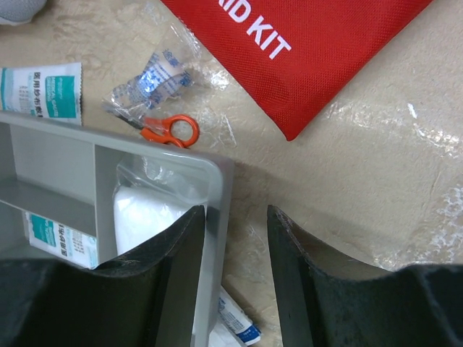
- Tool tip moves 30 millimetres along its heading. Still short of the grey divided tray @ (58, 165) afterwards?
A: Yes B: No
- A
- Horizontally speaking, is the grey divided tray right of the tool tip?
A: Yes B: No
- B
